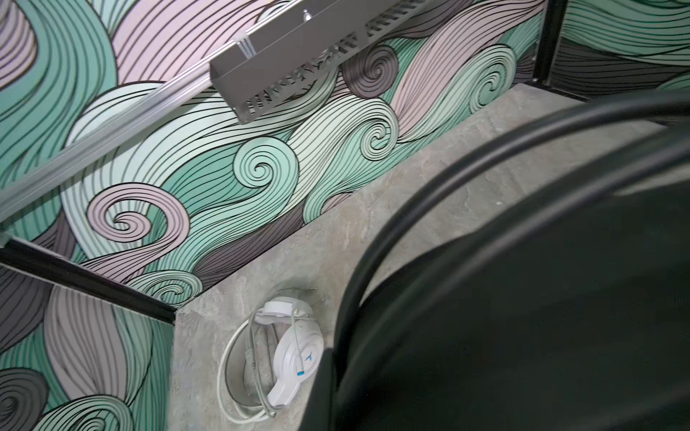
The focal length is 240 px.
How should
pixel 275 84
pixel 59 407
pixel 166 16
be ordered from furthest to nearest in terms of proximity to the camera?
pixel 59 407
pixel 166 16
pixel 275 84

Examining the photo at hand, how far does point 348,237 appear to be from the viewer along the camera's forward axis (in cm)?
58.8

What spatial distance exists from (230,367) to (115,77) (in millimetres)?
505

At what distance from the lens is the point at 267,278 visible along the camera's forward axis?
2.010 ft

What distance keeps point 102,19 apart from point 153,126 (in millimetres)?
144

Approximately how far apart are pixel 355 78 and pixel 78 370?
76.6cm

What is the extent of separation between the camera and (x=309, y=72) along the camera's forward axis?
0.332 metres

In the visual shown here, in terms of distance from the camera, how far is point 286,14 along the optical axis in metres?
0.379

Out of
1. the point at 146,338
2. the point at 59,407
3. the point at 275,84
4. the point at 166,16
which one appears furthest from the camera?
the point at 146,338

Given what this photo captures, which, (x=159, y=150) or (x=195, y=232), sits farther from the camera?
(x=195, y=232)

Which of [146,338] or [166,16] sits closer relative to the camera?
[166,16]

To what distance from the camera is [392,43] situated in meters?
0.504

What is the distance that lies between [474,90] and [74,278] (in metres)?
1.030

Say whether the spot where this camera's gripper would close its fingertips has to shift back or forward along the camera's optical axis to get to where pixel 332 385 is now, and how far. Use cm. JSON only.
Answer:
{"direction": "back", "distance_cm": 2.1}

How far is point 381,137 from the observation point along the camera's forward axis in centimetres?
62.7

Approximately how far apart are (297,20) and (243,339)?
56.8 cm

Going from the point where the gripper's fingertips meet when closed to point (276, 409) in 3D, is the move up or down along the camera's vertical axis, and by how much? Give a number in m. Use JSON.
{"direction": "down", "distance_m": 0.240}

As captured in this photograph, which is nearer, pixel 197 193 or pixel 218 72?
pixel 218 72

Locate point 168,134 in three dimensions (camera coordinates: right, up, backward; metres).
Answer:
(-0.319, 0.152, -0.450)

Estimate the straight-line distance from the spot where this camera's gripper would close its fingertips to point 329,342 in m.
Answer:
0.407

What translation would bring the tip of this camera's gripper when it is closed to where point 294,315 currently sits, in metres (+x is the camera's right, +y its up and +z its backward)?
(-0.074, -0.091, -0.299)

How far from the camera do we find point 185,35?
37.8cm

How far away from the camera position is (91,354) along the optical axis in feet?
1.599

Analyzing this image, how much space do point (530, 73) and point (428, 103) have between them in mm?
325

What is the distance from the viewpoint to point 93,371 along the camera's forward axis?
0.477 meters

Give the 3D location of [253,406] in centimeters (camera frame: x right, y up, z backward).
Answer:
(-14.7, -29.6, -41.3)

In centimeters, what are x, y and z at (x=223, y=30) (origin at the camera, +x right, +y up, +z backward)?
(-18.8, 28.9, -39.2)
